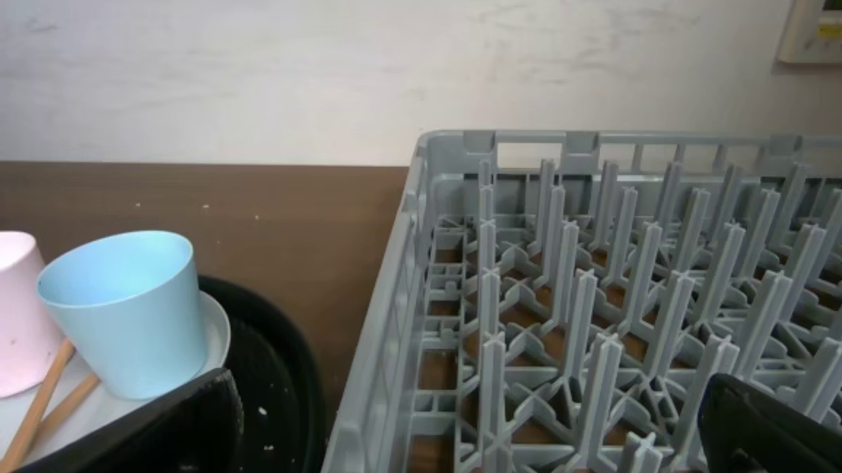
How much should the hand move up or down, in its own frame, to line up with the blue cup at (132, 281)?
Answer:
The up/down offset of the blue cup at (132, 281) from the tool axis, in the end effector's frame, is 90 mm down.
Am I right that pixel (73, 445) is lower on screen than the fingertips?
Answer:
Yes.
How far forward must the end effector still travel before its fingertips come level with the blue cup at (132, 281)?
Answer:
Roughly 188 mm.
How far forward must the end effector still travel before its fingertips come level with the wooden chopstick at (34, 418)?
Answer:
Roughly 110 mm.
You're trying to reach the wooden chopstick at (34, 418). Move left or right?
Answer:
For the wooden chopstick at (34, 418), it's left.
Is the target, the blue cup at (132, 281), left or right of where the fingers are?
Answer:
Going by the photo, left.
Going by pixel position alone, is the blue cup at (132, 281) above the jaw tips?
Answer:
Yes.
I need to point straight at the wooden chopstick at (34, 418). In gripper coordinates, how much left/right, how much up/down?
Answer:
The gripper should go 228 mm to the left and 127 mm down.
